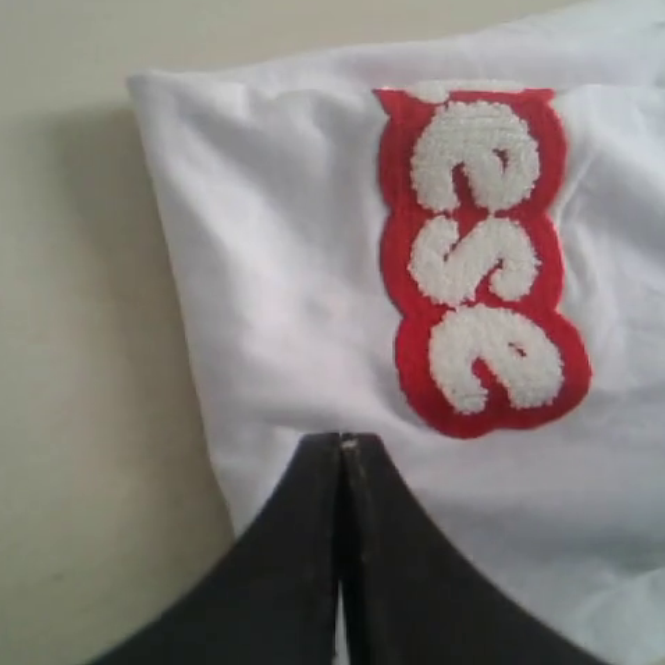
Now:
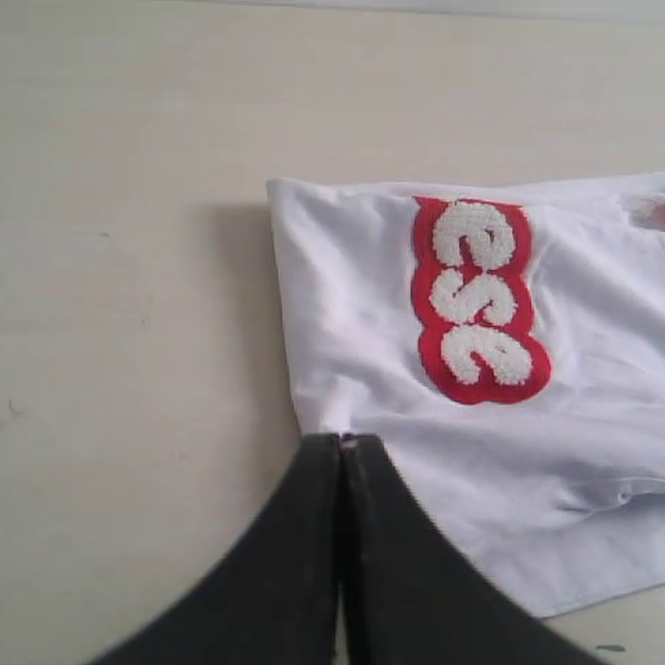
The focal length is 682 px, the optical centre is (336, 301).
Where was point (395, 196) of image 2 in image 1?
[346, 93]
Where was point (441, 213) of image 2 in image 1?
[424, 127]
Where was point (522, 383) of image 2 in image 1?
[548, 403]
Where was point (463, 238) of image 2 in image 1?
[460, 167]
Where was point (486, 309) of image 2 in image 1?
[493, 275]
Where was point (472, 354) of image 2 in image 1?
[475, 363]
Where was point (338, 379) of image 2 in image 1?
[277, 434]
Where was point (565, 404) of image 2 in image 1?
[606, 418]
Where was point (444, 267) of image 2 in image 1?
[430, 215]
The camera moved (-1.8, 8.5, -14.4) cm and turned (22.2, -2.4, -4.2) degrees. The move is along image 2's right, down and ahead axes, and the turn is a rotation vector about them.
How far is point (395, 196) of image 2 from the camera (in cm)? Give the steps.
In image 1: (346, 93)
Lens distortion: small
With the camera's turn undone = (346, 93) rotated by (-22.2, 2.4, 4.2) degrees = (379, 365)
Parallax in y = 365 − 196 = 169 px
Pixels from centre = 365 − 301 = 64 px
Depth = (focal length × move down − pixels from centre × move ahead) / parallax = (682 × 8.5 − 64 × (-14.4)) / 169 = (5797 − (-921.6)) / 169 = 6718.6 / 169 = 39.8 cm
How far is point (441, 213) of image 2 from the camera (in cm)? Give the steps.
In image 1: (424, 127)
Lens distortion: small
With the camera's turn undone = (424, 127) rotated by (-22.2, 2.4, 4.2) degrees = (454, 403)
Parallax in y = 403 − 213 = 190 px
Pixels from centre = 403 − 301 = 102 px
Depth = (focal length × move down − pixels from centre × move ahead) / parallax = (682 × 8.5 − 102 × (-14.4)) / 190 = (5797 − (-1468.8)) / 190 = 7265.8 / 190 = 38.2 cm
